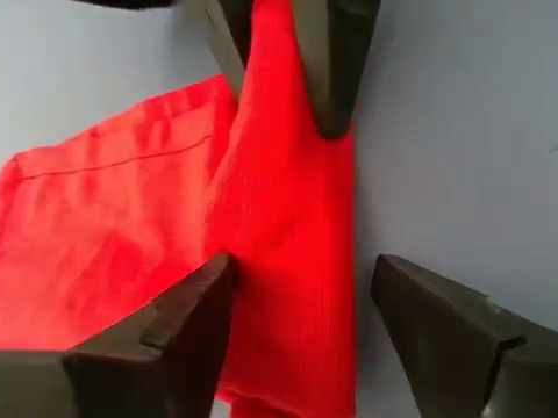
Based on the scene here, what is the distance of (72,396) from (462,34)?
127 mm

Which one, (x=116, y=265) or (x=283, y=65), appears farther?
(x=116, y=265)

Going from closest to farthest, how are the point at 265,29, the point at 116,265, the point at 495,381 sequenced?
the point at 495,381
the point at 265,29
the point at 116,265

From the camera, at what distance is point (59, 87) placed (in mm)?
207

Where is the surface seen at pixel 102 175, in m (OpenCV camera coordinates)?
(-0.079, -0.015, 0.166)

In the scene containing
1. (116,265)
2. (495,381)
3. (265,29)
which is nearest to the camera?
(495,381)

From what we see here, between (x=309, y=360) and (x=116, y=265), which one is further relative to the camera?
(x=116, y=265)

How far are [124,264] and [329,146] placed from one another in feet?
0.30

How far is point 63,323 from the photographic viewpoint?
15.2 centimetres

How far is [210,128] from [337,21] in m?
0.06

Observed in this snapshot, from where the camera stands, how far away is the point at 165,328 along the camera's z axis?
6.4 cm

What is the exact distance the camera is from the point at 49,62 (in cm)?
22.0

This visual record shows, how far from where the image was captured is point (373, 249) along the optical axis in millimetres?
108

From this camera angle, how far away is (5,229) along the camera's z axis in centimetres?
18.7

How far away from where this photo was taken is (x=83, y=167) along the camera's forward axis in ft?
0.56

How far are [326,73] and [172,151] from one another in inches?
2.96

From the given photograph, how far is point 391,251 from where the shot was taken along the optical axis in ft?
0.34

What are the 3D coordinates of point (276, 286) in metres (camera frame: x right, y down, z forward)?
(-0.001, 0.022, 0.108)

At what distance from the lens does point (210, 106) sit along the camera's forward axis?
5.85 inches

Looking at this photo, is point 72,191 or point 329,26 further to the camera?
point 72,191

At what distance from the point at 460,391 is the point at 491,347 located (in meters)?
0.01

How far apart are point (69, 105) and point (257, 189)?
0.473 ft

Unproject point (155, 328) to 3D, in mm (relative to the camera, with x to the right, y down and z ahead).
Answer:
(-21, 21, 64)
